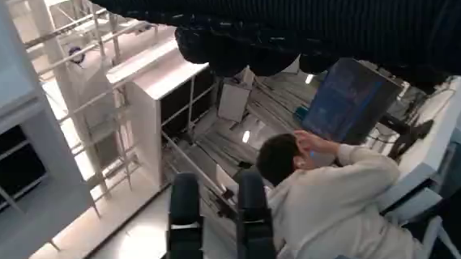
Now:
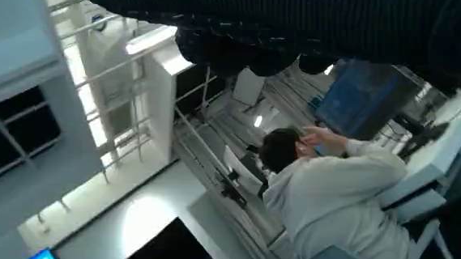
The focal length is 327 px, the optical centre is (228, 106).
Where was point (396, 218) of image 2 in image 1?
[396, 220]
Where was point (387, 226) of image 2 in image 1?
[388, 229]
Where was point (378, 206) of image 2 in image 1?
[377, 211]
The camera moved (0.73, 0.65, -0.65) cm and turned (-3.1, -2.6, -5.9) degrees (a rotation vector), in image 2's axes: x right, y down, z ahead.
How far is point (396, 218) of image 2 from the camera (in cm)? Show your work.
Same point in image 1: (396, 220)
Lens distortion: small
Corrected for the turn = (396, 220) rotated by (3.1, 2.6, 5.9) degrees = (400, 220)
Disparity in x = 400 - 396 = 4 px, too small to triangulate
Depth: about 106.4 cm
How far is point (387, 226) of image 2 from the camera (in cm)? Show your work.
Same point in image 1: (388, 229)
Lens distortion: small
Corrected for the turn = (388, 229) rotated by (3.1, 2.6, 5.9) degrees = (391, 228)
Disparity in x = 391 - 387 = 4 px, too small to triangulate
Depth: about 101.5 cm
